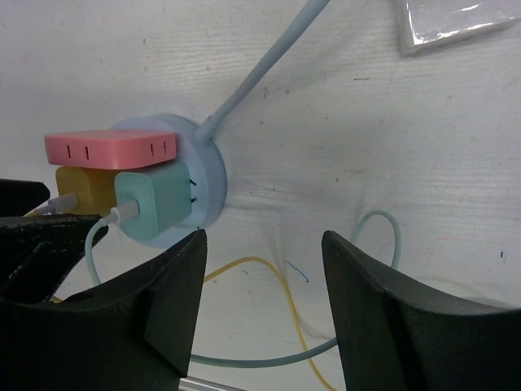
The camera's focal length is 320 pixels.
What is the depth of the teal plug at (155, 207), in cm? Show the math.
Real size ≈ 4.0 cm
Edge pixels: (147, 167), (161, 231)
Apparent size = √((161 - 147)² + (231 - 167)²) = 66 px
Distance from the camera = focal length · real size / apparent size = 320 · 4.0 / 66 = 19.4 cm
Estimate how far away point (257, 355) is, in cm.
28.6
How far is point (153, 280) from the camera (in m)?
0.088
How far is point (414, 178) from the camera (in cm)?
20.4
